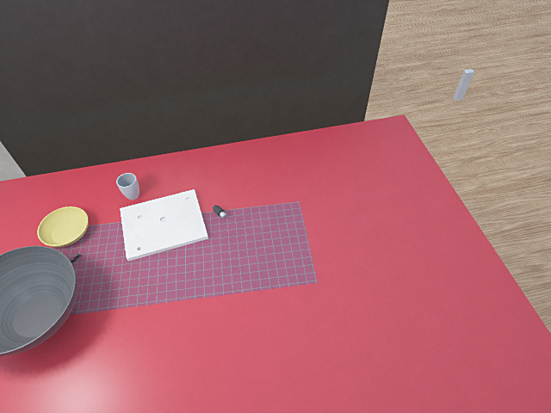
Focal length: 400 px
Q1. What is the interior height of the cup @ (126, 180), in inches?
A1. Roughly 2 in

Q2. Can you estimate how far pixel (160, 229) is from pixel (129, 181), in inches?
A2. Roughly 7 in

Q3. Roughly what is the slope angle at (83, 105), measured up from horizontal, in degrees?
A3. Roughly 90 degrees

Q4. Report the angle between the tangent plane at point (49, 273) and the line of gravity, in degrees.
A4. Roughly 42 degrees

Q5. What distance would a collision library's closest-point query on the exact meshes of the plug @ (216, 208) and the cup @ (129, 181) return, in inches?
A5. Roughly 8 in

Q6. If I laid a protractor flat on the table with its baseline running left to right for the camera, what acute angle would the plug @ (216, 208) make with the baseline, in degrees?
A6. Roughly 47 degrees

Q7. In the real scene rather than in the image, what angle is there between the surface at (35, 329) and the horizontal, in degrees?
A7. Roughly 0 degrees

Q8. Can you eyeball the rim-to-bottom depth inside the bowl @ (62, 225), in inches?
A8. Roughly 1 in

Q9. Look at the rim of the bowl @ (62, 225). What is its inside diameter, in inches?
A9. Roughly 4 in

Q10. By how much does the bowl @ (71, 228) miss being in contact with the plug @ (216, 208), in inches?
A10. Roughly 12 in

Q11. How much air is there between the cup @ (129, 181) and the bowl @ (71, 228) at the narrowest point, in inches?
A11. Roughly 4 in

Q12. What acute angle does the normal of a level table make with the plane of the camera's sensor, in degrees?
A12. Roughly 52 degrees

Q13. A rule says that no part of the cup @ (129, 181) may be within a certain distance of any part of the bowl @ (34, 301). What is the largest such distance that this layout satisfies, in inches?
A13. Roughly 9 in

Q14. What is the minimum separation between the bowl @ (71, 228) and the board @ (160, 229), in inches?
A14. Roughly 3 in

